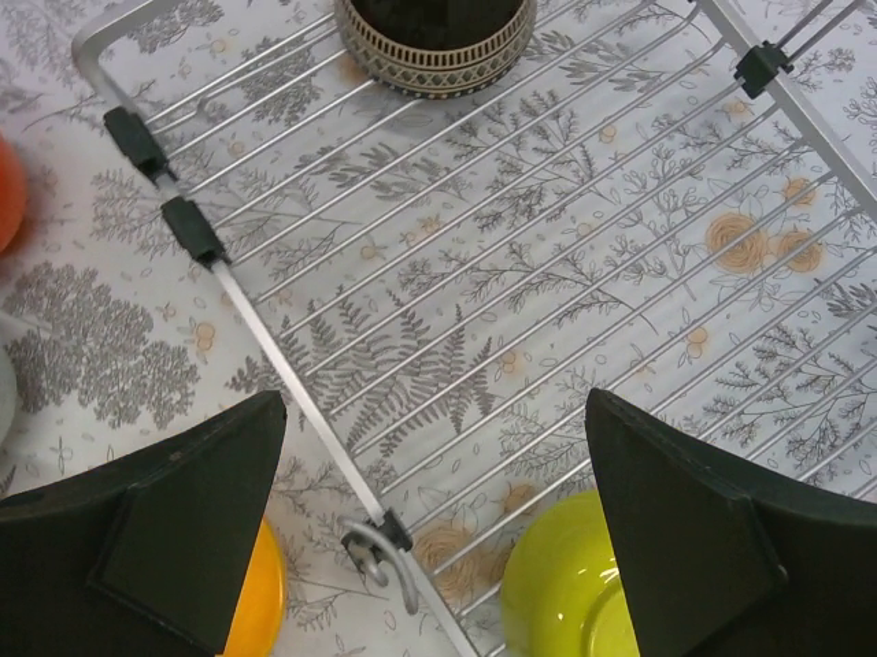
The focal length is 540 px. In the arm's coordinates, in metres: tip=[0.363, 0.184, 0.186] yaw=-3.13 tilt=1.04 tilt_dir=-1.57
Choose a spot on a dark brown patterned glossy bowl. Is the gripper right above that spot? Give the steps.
Dark brown patterned glossy bowl: at (430, 48)
Going straight down, the gripper lands at: (434, 416)
Offset right in the picture ≈ -0.002 m
Offset up in the picture ≈ 0.177 m
Picture right, in the arm's axes = (cos(yaw), sin(yaw)) = (cos(-3.13), sin(-3.13)) = (-1.000, -0.012)
Picture up, in the arm's axes = (-sin(yaw), cos(yaw)) = (0.012, -1.000)
Move = offset right × picture right + offset up × picture up = -0.002 × (-1.000, -0.012) + 0.177 × (0.012, -1.000) = (0.004, -0.177) m
Target = tip + move = (0.363, 0.184) + (0.004, -0.177) = (0.367, 0.007) m
Length of the move = √(0.004² + (-0.177)²) = 0.177 m
Lined up (within 0.02 m)? 0.177 ≥ 0.02, so no
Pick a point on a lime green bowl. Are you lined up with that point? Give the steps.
Lime green bowl: at (562, 598)
Going straight down, the gripper lands at: (434, 416)
Offset right in the picture ≈ 0.053 m
Offset up in the picture ≈ -0.077 m
Picture right, in the arm's axes = (cos(yaw), sin(yaw)) = (cos(-3.13), sin(-3.13)) = (-1.000, -0.012)
Picture up, in the arm's axes = (-sin(yaw), cos(yaw)) = (0.012, -1.000)
Move = offset right × picture right + offset up × picture up = 0.053 × (-1.000, -0.012) + (-0.077) × (0.012, -1.000) = (-0.054, 0.076) m
Target = tip + move = (0.363, 0.184) + (-0.054, 0.076) = (0.309, 0.260) m
Length of the move = √((-0.054)² + 0.076²) = 0.093 m
Lined up (within 0.02 m)? 0.093 ≥ 0.02, so no
